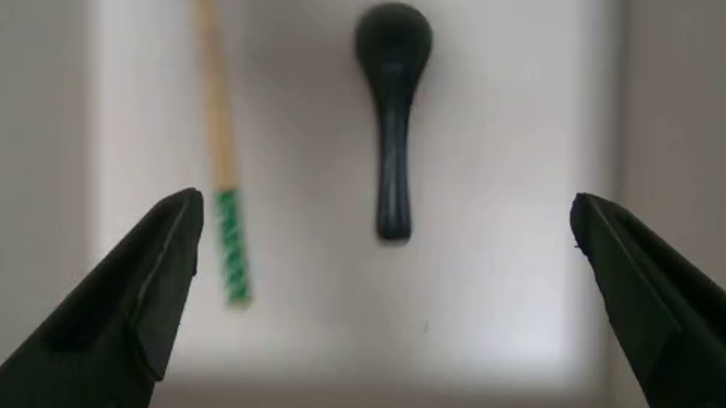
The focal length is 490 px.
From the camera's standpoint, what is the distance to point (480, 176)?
30.5cm

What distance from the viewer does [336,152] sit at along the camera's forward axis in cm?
30.6

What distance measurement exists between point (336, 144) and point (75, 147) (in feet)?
0.508

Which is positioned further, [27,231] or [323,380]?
[323,380]

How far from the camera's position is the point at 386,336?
0.310 meters

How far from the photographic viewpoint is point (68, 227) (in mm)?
280

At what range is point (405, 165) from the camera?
0.295 metres

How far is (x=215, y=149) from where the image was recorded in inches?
12.01

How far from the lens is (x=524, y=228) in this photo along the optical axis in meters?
0.305

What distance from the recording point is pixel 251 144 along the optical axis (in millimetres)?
306

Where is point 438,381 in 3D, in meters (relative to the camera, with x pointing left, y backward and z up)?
(-0.048, -0.309, -0.114)

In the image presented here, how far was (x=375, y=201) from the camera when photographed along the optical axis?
12.09 inches

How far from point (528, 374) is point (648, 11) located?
0.221m

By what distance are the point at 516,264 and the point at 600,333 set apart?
0.069 meters

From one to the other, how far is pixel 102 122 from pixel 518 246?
272mm

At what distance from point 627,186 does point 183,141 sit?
0.883 feet

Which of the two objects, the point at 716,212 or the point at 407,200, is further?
the point at 407,200

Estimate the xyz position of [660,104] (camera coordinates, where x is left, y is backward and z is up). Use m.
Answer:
(-0.153, -0.253, 0.051)

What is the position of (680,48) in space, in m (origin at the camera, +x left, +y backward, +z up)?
(-0.152, -0.237, 0.075)

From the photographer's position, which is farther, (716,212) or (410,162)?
(410,162)

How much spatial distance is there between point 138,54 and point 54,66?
51 millimetres
